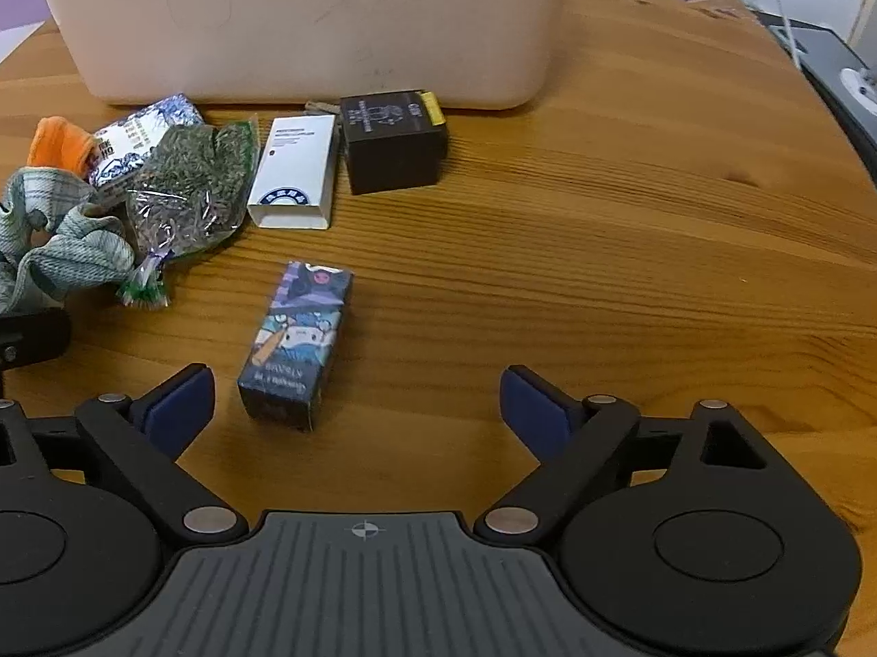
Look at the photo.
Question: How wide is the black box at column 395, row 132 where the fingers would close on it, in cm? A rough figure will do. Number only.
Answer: 4

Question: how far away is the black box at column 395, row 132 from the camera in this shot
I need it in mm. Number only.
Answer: 207

